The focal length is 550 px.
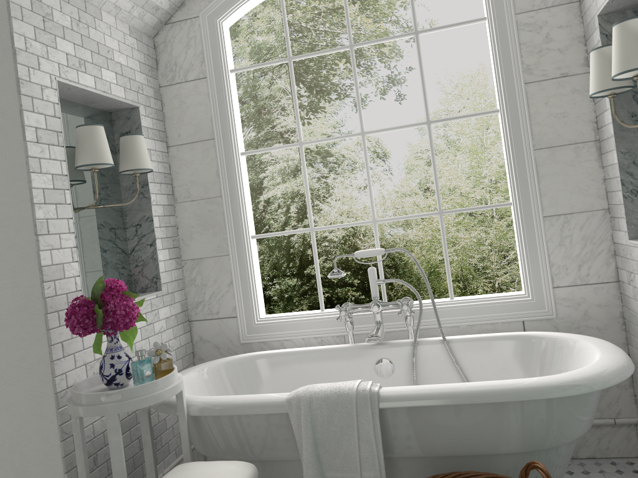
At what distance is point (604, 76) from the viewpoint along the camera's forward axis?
243 cm

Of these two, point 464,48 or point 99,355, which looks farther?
point 464,48

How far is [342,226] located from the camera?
328 cm

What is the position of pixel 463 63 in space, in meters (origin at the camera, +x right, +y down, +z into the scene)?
(2.09, -2.20, 7.99)

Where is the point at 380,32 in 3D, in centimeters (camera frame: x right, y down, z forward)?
(93, -274, 826)

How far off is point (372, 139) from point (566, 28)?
5394 millimetres

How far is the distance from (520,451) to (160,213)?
230cm

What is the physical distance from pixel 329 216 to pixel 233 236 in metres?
5.13

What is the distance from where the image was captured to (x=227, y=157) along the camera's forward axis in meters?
3.41

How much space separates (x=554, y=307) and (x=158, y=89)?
105 inches

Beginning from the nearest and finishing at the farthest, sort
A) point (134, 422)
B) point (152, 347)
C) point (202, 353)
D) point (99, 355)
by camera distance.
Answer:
point (99, 355) < point (134, 422) < point (152, 347) < point (202, 353)

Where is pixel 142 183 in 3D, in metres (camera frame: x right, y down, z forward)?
(-1.03, -0.19, 3.24)

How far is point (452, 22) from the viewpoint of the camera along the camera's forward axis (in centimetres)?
801

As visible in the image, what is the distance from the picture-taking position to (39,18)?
2.51 m

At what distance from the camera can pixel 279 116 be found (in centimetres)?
866

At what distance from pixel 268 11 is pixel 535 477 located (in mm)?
7956

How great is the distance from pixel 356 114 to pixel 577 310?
19.2ft

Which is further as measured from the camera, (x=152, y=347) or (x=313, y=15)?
(x=313, y=15)

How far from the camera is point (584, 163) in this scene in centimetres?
293

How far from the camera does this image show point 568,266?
2957 mm

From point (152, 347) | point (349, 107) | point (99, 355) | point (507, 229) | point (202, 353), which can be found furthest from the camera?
point (349, 107)

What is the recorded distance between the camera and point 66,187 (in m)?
2.54

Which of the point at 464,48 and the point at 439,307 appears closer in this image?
the point at 439,307
